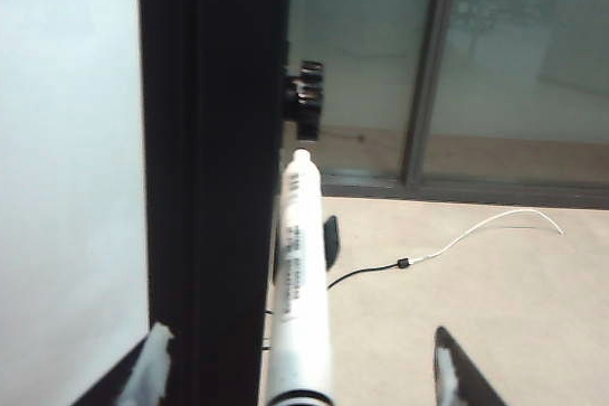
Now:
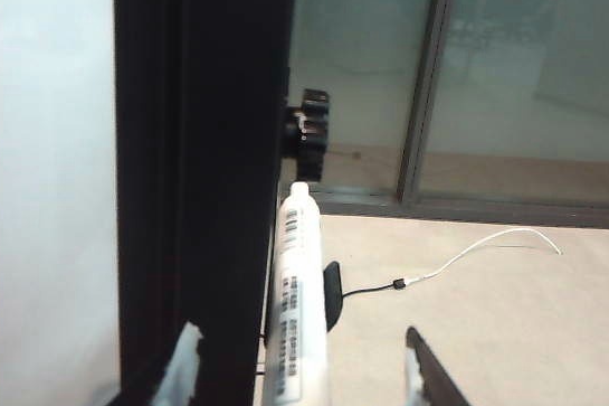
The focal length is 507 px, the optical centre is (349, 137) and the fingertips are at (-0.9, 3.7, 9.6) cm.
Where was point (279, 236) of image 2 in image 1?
[283, 195]
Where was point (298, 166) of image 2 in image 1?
[298, 127]
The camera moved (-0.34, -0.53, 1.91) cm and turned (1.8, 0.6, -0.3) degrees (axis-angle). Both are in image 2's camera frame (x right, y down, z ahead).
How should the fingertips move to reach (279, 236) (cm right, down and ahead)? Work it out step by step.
Match in image 1: (283, 195)
Lens distortion: small
Without the rotation = (283, 195) rotated by (-1.8, -0.6, 0.3) degrees = (277, 211)
Disparity in y = 211 - 236 = -25 px
Pixels from centre = 211 - 137 = 74 px
Depth = (focal length * move down - pixels from centre * move ahead) / disparity = (507 * (-0.53) - 74 * 1.91) / (-25) = (-268.71 - 141.34) / (-25) = -410.05 / (-25) = 16.4 cm
Right of the camera = (x - centre x) * depth / focal length = (279 - 349) * 16.4 / 507 = -2.3 cm
Down from the camera = (y - centre y) * depth / focal length = (236 - 137) * 16.4 / 507 = 3.2 cm
Offset = (right, down, depth) - fingertips = (-2.3, 3.2, 16.4) - (-0.9, 3.7, 9.6) = (-1.4, -0.5, 6.8) cm
Between the fingers? no
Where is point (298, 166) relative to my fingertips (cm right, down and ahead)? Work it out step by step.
Match in image 1: (298, 127)
Lens distortion: small
Without the rotation = (298, 127) rotated by (-1.8, -0.6, 0.3) degrees = (293, 143)
Disparity in y = 143 - 166 = -23 px
Pixels from centre = 143 - 137 = 6 px
Depth = (focal length * move down - pixels from centre * move ahead) / disparity = (507 * (-0.53) - 6 * 1.91) / (-23) = (-268.71 - 11.46) / (-23) = -280.17 / (-23) = 12.2 cm
Right of the camera = (x - centre x) * depth / focal length = (298 - 349) * 12.2 / 507 = -1.2 cm
Down from the camera = (y - centre y) * depth / focal length = (166 - 137) * 12.2 / 507 = 0.7 cm
Offset = (right, down, depth) - fingertips = (-1.2, 0.7, 12.2) - (-0.9, 3.7, 9.6) = (-0.3, -3.0, 2.6) cm
Between the fingers? no
